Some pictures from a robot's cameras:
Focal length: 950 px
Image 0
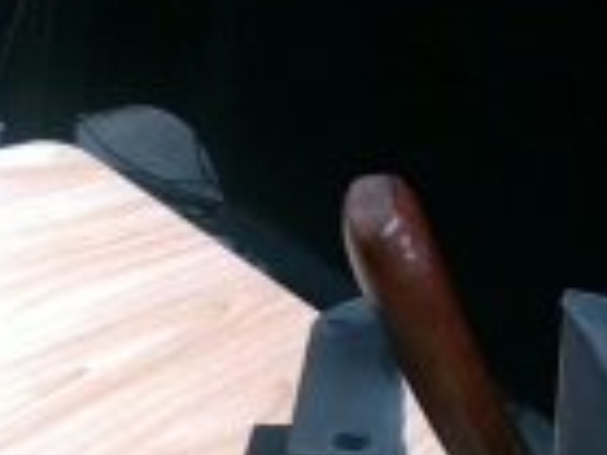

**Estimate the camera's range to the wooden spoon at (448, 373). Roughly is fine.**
4 inches

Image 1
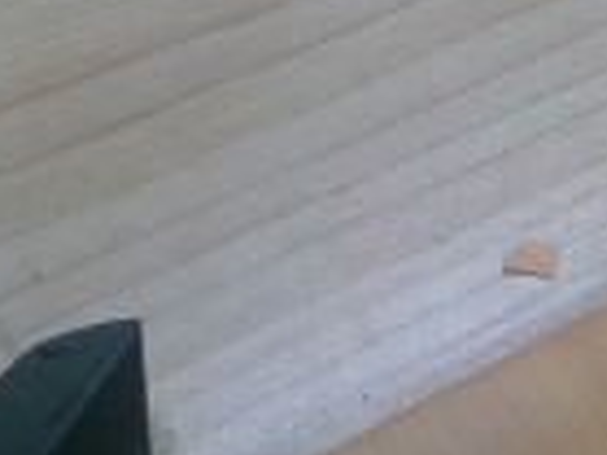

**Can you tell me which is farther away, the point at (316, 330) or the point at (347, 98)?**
The point at (347, 98)

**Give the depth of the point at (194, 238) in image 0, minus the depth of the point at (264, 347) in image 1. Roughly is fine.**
16 inches

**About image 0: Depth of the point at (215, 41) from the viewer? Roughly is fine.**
63 inches

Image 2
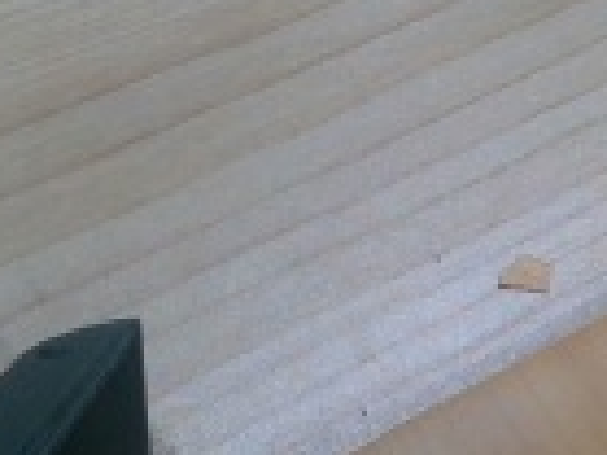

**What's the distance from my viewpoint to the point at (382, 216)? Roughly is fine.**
6 inches

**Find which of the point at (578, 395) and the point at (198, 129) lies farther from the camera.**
The point at (198, 129)

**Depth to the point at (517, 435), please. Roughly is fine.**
5 inches

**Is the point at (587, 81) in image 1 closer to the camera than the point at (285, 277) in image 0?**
Yes

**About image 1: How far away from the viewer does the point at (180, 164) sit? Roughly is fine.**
6 inches

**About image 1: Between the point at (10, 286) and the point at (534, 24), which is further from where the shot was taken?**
The point at (534, 24)

